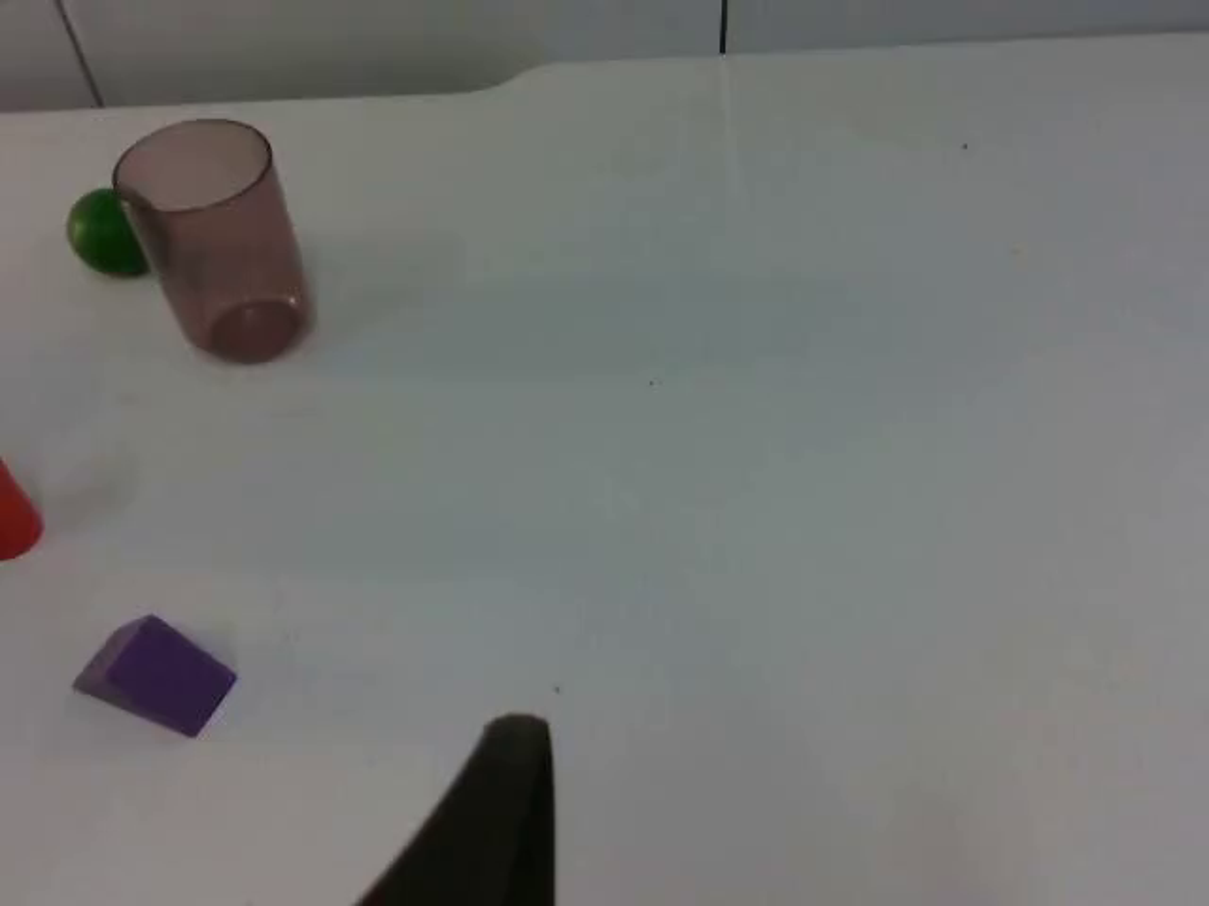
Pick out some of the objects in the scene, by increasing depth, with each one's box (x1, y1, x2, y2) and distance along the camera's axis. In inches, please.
- purple block: [74, 615, 236, 738]; 16.7 in
- translucent brown cup: [113, 119, 314, 364]; 21.4 in
- green ball: [66, 189, 147, 277]; 23.2 in

